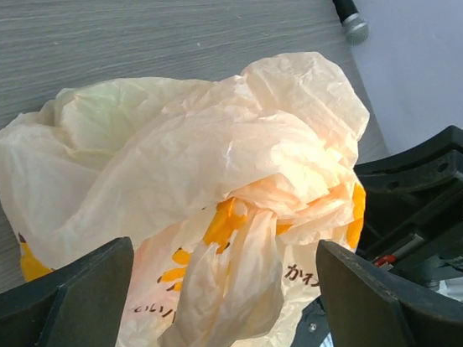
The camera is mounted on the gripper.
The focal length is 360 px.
How far is the plastic bag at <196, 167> from the end effector fingertips? (Unit: mm) Return JSON.
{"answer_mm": 35}
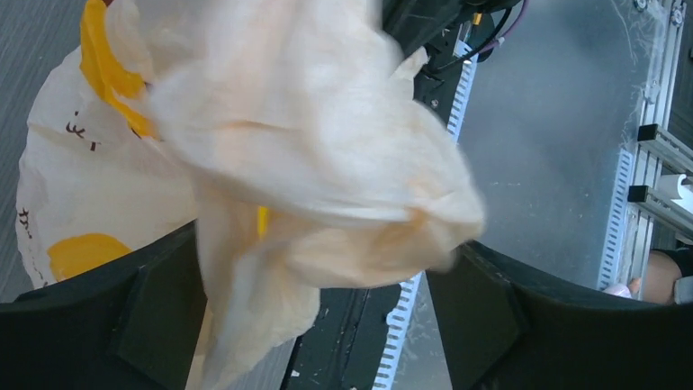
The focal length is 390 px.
How far is the plastic bag at <295, 126> from the end effector fingertips? (Unit: mm) Return JSON.
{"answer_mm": 65}
